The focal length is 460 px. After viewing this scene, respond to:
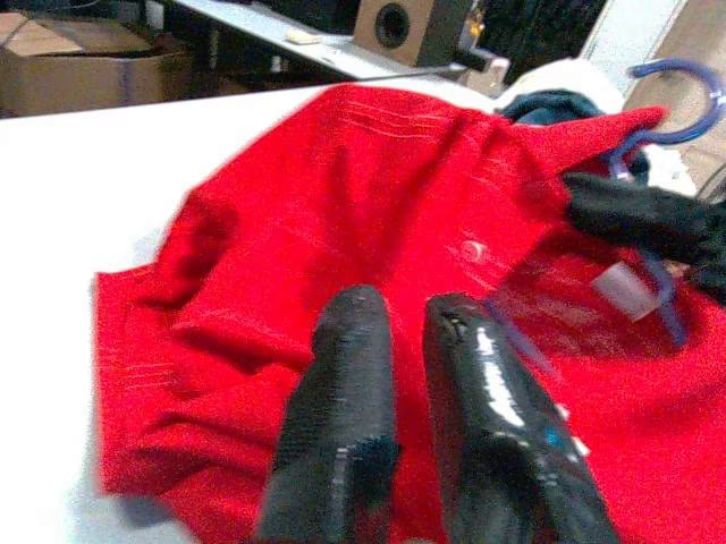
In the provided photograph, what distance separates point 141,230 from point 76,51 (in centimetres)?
90.6

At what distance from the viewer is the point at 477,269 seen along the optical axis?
0.217m

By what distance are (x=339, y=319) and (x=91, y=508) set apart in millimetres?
191

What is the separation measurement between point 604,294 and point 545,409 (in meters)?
0.191

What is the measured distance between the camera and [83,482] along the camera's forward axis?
0.208 m

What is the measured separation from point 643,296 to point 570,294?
3.3 centimetres

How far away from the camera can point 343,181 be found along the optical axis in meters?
0.264

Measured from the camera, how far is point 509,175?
0.239 meters

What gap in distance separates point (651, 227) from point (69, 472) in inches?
11.59

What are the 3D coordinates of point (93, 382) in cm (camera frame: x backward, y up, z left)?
(-24.8, -5.8, 14.8)

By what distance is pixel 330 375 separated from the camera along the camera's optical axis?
6.7cm

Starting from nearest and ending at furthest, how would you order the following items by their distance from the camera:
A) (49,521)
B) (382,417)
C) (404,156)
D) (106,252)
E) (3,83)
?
(382,417)
(49,521)
(404,156)
(106,252)
(3,83)

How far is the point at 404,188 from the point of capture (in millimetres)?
248

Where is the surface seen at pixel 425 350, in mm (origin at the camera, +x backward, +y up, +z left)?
(-87, -14, -11)

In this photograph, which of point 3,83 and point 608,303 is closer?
point 608,303

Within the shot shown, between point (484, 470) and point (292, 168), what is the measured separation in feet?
0.835

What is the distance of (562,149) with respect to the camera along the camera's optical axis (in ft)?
0.788

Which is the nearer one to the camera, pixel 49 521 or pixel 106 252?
pixel 49 521

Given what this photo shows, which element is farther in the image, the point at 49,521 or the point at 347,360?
the point at 49,521

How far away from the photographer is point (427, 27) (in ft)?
3.686

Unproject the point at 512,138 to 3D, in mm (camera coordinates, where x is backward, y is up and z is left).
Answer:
(-245, 74, -78)

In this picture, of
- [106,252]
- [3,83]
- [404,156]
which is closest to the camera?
[404,156]

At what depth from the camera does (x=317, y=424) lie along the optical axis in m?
0.061
